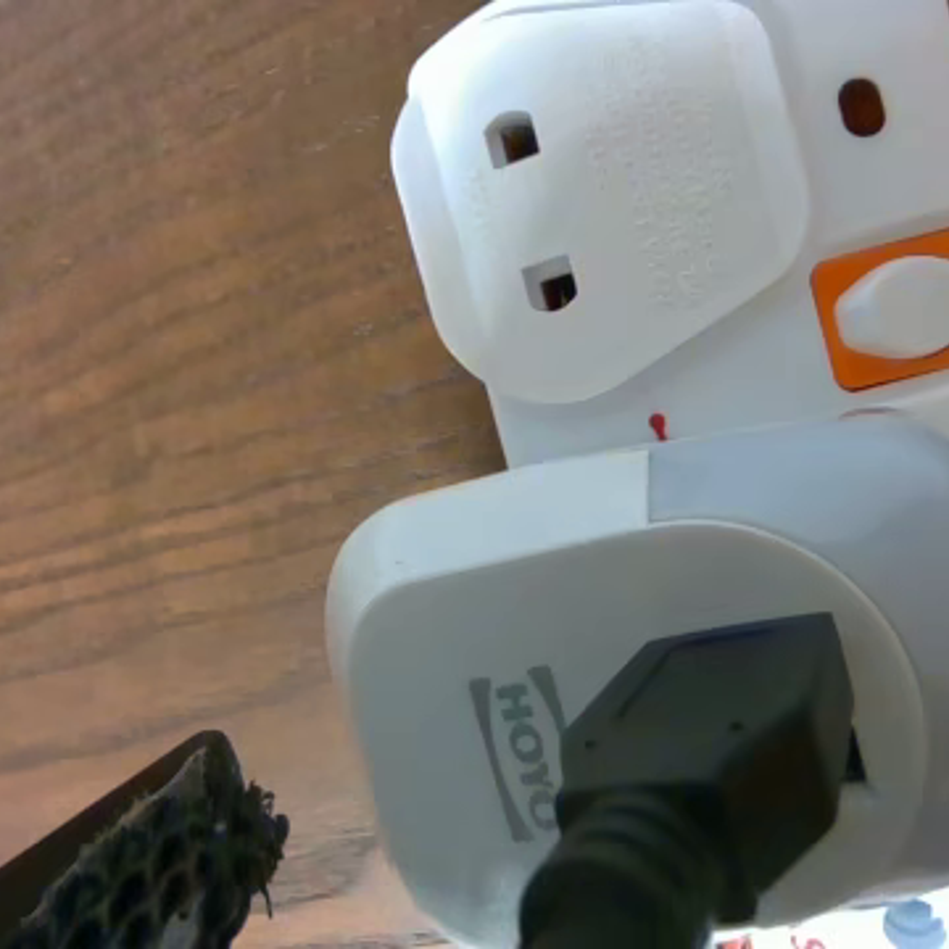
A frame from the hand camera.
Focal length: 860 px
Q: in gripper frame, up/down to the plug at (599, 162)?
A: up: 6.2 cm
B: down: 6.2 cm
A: A: up: 6.2 cm
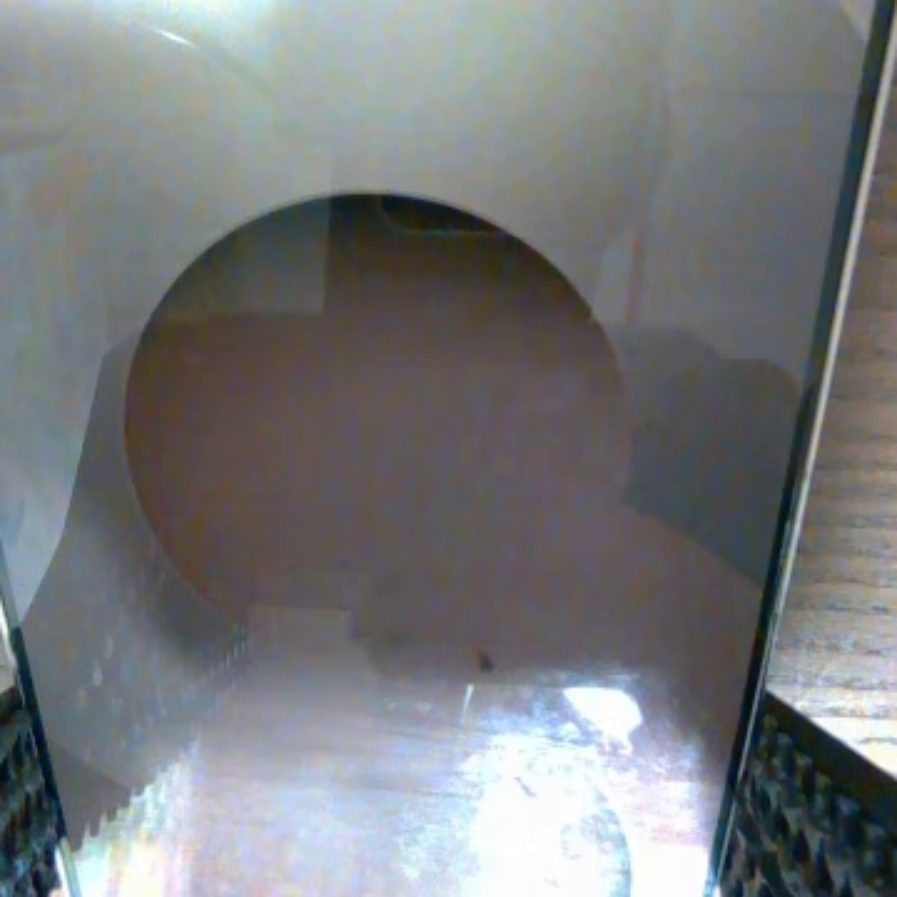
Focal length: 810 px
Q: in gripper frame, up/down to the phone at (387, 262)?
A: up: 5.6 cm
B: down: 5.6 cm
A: A: up: 5.6 cm
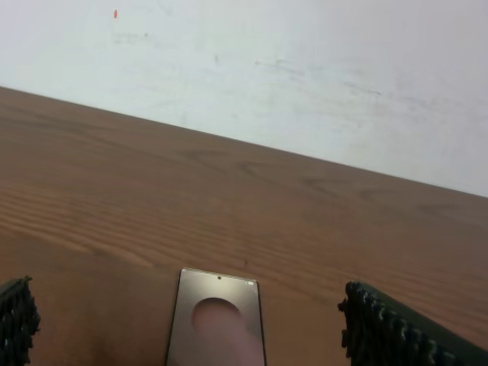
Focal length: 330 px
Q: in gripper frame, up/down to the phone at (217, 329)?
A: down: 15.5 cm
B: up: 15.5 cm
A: A: down: 15.5 cm
